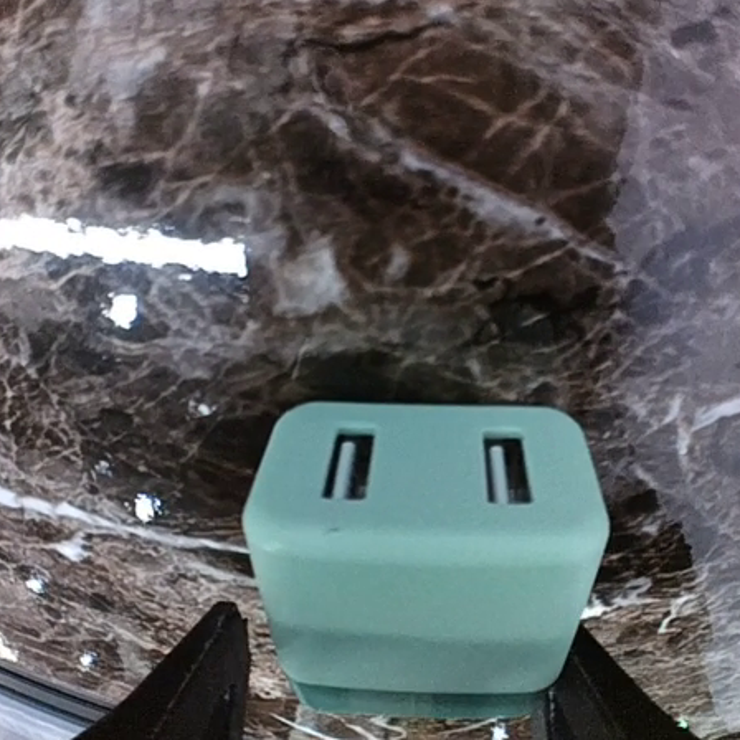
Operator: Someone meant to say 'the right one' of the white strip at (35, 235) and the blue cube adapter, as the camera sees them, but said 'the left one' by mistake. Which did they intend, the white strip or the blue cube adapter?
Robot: The blue cube adapter.
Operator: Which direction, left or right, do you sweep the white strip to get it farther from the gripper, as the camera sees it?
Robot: Left.
